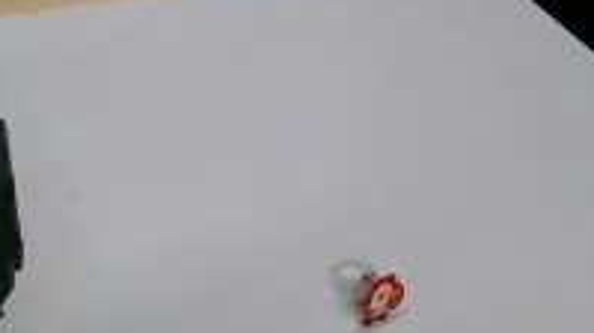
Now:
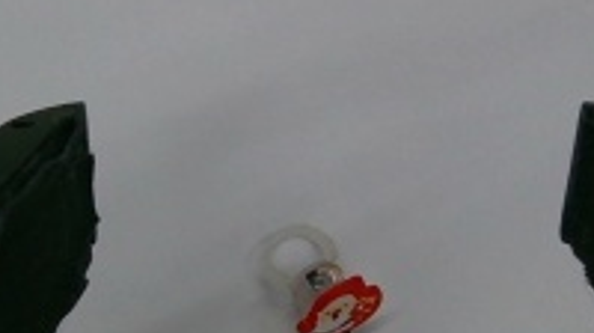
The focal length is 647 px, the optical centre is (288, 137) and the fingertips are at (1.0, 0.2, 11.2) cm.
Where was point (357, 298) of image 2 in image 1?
[392, 288]
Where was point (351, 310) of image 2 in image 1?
[389, 296]
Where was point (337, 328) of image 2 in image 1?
[381, 308]
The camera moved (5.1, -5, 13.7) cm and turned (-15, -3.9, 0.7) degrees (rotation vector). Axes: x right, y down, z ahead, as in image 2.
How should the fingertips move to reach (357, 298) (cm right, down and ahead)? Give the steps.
In image 1: (392, 288)
Lens distortion: small
Corrected for the turn = (392, 288) rotated by (15, 3.9, -0.7) degrees = (435, 115)
Shift in y = 115 - 298 = -183 px
Pixels from centre = 115 - 137 = -22 px
Depth = (focal length × move down - pixels from centre × move ahead) / shift = (647 × (-5) - (-22) × 13.7) / (-183) = (-3235 - (-301.4)) / (-183) = -2933.6 / (-183) = 16.0 cm
Right of the camera = (x - centre x) × depth / focal length = (357 - 288) × 16.0 / 647 = 1.7 cm
Down from the camera = (y - centre y) × depth / focal length = (298 - 137) × 16.0 / 647 = 4.0 cm
Offset = (right, down, depth) - fingertips = (1.7, 4.0, 16.0) - (1.0, 0.2, 11.2) = (0.7, 3.8, 4.8) cm
Between the fingers? no
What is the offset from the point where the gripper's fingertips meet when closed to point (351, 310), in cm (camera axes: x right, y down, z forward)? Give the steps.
In image 1: (389, 296)
Lens distortion: small
Corrected for the turn = (389, 296) rotated by (15, 3.9, -0.7) degrees = (432, 123)
Shift in y = 123 - 310 = -187 px
Pixels from centre = 123 - 137 = -14 px
Depth = (focal length × move down - pixels from centre × move ahead) / shift = (647 × (-5) - (-14) × 13.7) / (-187) = (-3235 - (-191.8)) / (-187) = -3043.2 / (-187) = 16.3 cm
Right of the camera = (x - centre x) × depth / focal length = (351 - 288) × 16.3 / 647 = 1.6 cm
Down from the camera = (y - centre y) × depth / focal length = (310 - 137) × 16.3 / 647 = 4.4 cm
Offset = (right, down, depth) - fingertips = (1.6, 4.4, 16.3) - (1.0, 0.2, 11.2) = (0.6, 4.2, 5.1) cm
Between the fingers? no
